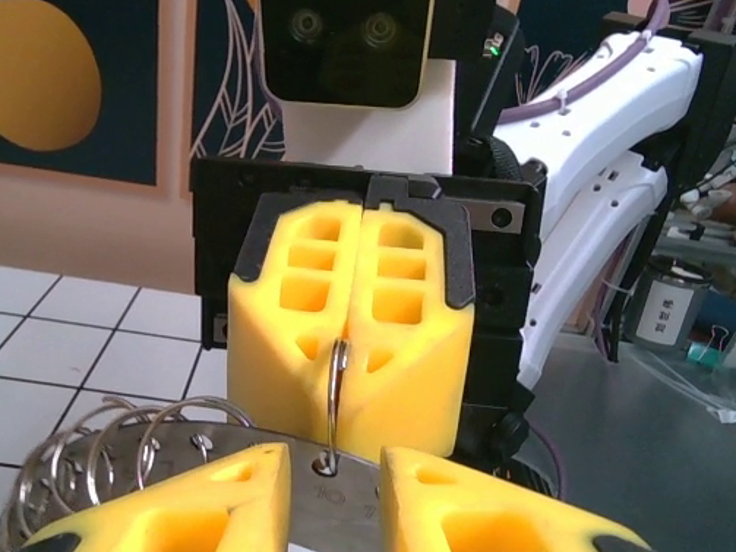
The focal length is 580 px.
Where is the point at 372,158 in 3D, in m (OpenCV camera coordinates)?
(0.001, -0.035, 0.174)

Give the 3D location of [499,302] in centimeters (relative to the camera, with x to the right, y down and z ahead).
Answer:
(3.9, 0.8, 17.6)

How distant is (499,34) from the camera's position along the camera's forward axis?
8.95 inches

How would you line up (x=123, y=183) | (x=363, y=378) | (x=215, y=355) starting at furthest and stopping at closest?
(x=123, y=183)
(x=215, y=355)
(x=363, y=378)

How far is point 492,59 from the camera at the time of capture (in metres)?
0.232

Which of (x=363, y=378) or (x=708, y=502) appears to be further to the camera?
(x=708, y=502)

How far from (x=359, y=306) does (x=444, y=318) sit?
1.7 cm

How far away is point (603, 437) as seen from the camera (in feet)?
2.098

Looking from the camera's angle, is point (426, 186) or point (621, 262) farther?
point (621, 262)

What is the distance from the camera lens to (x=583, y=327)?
0.801 meters

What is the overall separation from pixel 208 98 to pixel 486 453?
0.501 m

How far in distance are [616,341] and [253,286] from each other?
749 millimetres

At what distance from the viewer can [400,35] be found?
0.141 meters

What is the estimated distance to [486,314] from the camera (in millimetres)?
176

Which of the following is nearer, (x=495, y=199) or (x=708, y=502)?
(x=495, y=199)

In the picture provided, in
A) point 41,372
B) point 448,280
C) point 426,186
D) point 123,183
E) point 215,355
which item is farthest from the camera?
point 123,183

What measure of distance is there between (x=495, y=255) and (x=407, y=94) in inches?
2.20

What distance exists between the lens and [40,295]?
0.659 meters

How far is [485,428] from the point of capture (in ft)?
1.427

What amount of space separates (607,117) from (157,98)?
1.711 ft

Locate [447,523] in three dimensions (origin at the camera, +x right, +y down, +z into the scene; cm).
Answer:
(1.0, 3.0, 7.2)

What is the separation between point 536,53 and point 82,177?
0.575 m

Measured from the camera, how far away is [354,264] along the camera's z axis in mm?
125
